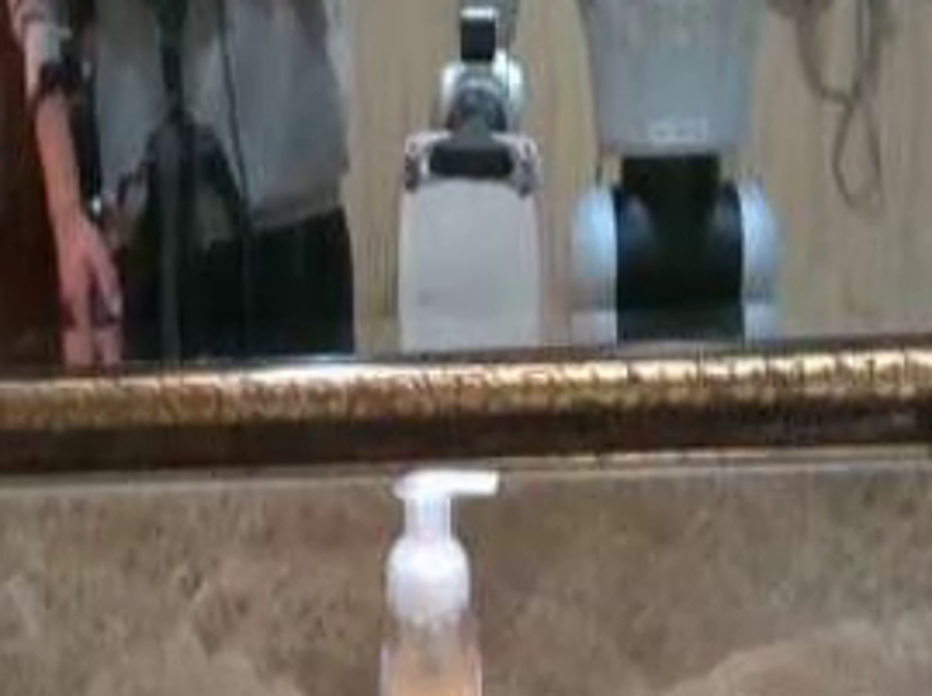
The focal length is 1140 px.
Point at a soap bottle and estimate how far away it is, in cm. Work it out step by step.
Pixel: (427, 683)
Endpoints: (382, 679), (479, 682)
Size in pixels = √((479 - 382)² + (682 - 679)²) = 97 px
Physical size ≈ 4.3 cm
Distance = focal length · physical size / size in pixels = 1140 · 4.3 / 97 = 50.5 cm
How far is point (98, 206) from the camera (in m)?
1.460
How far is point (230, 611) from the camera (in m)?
0.599
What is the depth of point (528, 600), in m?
0.592
